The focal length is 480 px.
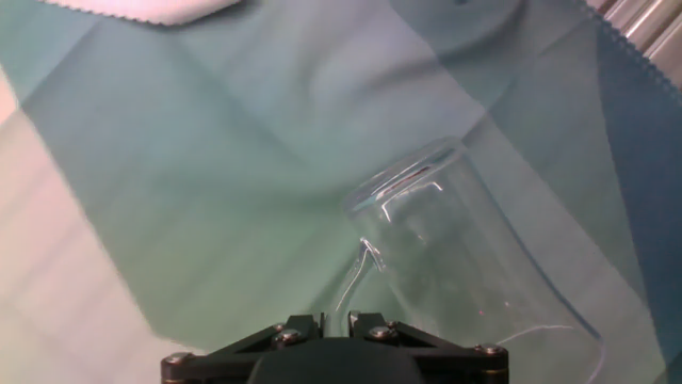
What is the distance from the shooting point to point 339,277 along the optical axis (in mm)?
328

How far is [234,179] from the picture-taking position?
32.6cm

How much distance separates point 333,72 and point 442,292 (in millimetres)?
168

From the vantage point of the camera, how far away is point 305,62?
0.327 metres

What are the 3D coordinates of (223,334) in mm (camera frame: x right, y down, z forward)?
(-81, 99, 325)

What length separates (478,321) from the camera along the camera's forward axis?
32.8 centimetres

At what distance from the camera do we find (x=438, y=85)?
32.9 centimetres

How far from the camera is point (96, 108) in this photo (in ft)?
1.060

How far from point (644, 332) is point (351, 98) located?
260mm

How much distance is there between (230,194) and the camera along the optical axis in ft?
1.069

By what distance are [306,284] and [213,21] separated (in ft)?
0.616

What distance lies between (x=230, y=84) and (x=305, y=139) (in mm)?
62

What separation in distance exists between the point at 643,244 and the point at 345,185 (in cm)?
21.0

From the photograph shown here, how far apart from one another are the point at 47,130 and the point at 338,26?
0.207 metres

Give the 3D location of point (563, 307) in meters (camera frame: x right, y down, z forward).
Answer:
(0.150, 0.082, 0.332)

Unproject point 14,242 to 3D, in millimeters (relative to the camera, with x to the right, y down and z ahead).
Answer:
(-220, 37, 322)

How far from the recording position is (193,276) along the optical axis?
325 mm

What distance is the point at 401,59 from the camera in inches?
12.92
